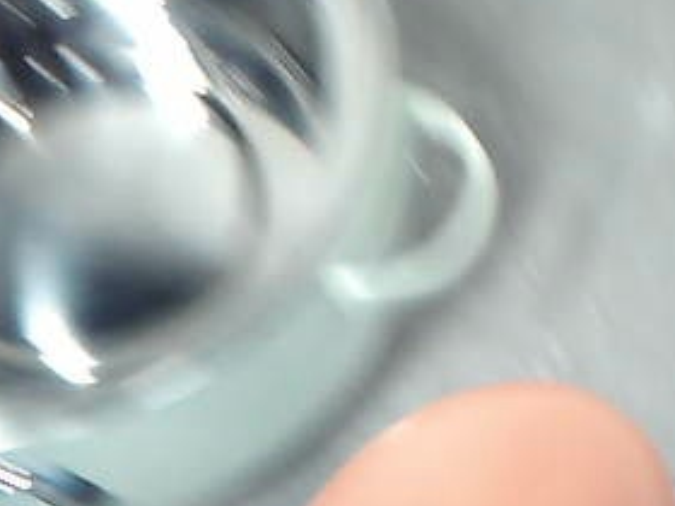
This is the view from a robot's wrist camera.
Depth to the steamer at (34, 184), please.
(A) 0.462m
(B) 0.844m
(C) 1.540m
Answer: A
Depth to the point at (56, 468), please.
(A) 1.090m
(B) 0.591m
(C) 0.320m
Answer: C
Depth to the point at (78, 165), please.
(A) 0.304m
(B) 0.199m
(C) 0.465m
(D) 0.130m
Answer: C
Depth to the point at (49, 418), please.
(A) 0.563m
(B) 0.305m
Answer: B
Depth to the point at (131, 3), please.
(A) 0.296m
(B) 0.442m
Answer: B
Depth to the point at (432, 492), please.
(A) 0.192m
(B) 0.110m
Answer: B
